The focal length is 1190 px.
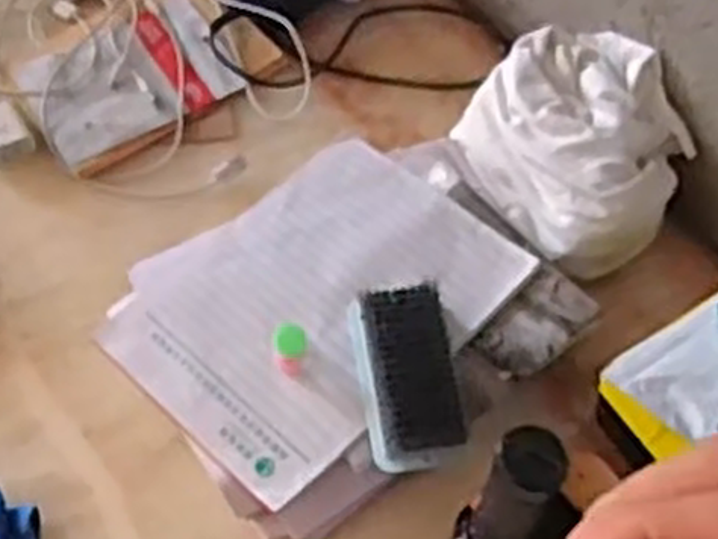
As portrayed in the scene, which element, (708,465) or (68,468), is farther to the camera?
(68,468)

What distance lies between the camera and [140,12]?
3.322 ft

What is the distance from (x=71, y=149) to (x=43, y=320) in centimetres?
15.2

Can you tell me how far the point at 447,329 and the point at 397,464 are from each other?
104 mm

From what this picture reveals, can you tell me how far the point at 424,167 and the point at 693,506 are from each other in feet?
2.29

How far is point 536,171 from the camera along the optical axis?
2.914ft

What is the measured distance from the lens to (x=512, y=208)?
90.7cm

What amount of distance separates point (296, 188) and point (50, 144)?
0.21 meters

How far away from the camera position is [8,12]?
1.01 meters

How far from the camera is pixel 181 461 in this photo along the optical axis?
0.82 m

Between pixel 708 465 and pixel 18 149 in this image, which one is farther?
pixel 18 149

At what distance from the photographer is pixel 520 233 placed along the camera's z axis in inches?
35.06

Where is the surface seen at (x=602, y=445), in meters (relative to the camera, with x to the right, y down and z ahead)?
(0.161, 0.118, 0.823)

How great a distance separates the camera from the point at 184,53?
3.256ft

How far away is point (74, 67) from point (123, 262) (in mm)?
194

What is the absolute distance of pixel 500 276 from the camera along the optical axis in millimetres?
845

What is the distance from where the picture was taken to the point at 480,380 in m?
0.81

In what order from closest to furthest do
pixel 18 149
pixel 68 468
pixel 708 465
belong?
pixel 708 465, pixel 68 468, pixel 18 149

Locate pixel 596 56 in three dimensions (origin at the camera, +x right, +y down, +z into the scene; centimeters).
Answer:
(17.2, -15.6, 91.0)

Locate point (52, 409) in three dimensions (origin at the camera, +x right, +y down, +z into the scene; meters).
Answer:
(-0.219, 0.101, 0.835)

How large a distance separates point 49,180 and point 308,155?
0.682ft

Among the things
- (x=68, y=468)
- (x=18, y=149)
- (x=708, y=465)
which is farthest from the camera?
(x=18, y=149)

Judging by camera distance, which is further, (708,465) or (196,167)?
(196,167)
